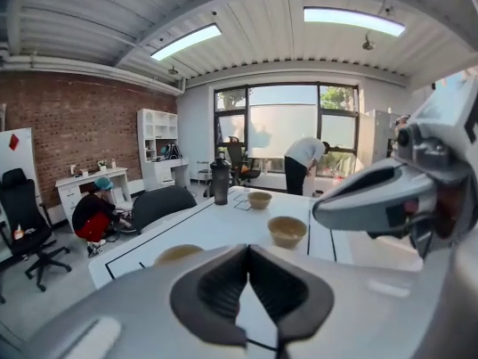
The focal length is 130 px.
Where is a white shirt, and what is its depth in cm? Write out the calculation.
Pixel: (307, 149)
Endpoints: (293, 142), (321, 158)
Span in pixels = sqrt((321 - 293)^2 + (158 - 142)^2) = 32 px
Real span ≈ 48.2 cm
Depth = focal length * real span / span in pixels = 130 * 48.2 / 32 = 195.8 cm
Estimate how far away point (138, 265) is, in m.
0.242
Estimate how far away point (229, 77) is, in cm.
272.0
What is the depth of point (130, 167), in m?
2.422
